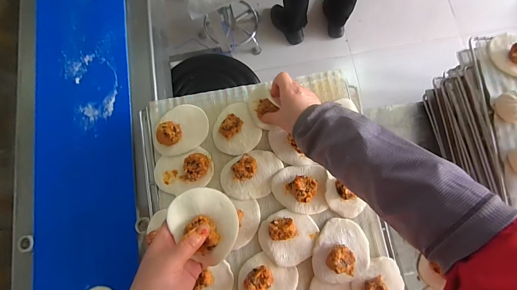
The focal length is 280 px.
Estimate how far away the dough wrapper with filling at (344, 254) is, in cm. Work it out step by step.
Edge pixels: (338, 217), (338, 283)
True span ≈ 11.1 cm
Apparent span = 283 - 217 = 66 px
Depth = focal length * true span / apparent span = 280 * 11.1 / 66 = 47.1 cm
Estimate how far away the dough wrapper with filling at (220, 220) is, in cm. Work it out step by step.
Edge pixels: (204, 187), (204, 266)
True span ≈ 10.1 cm
Apparent span = 266 - 187 = 79 px
Depth = focal length * true span / apparent span = 280 * 10.1 / 79 = 35.8 cm
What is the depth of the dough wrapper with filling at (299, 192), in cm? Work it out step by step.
Edge pixels: (271, 189), (325, 189)
True span ≈ 9.5 cm
Apparent span = 325 - 271 = 54 px
Depth = focal length * true span / apparent span = 280 * 9.5 / 54 = 49.3 cm
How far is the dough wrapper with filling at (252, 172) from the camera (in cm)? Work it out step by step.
Edge pixels: (222, 168), (282, 168)
True span ≈ 10.7 cm
Apparent span = 282 - 222 = 60 px
Depth = focal length * true span / apparent span = 280 * 10.7 / 60 = 49.9 cm
